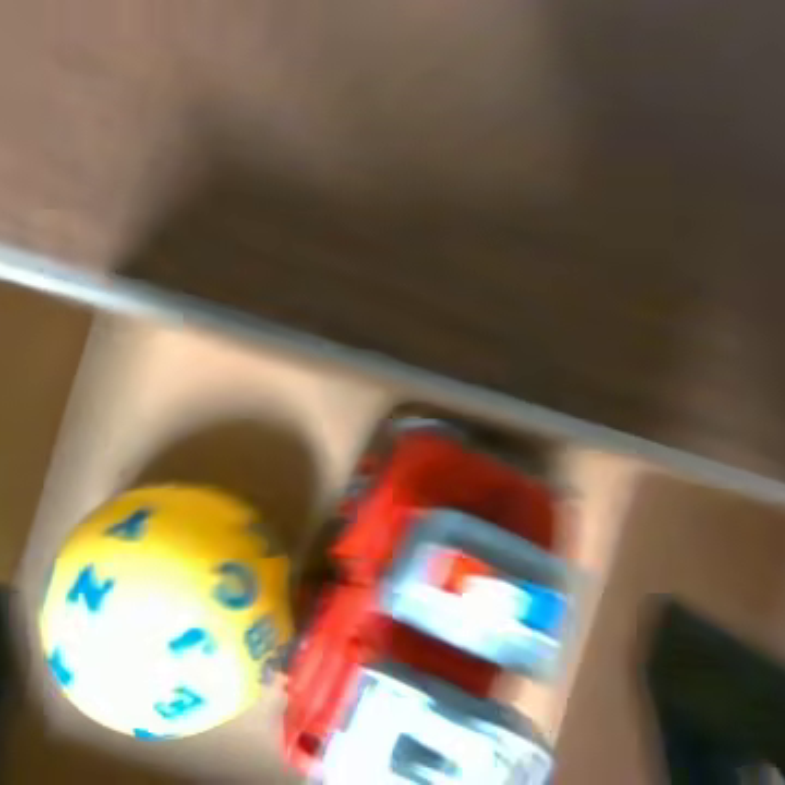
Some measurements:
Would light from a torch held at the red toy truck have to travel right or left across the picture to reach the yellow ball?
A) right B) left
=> B)
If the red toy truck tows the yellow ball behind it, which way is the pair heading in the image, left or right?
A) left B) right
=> B)
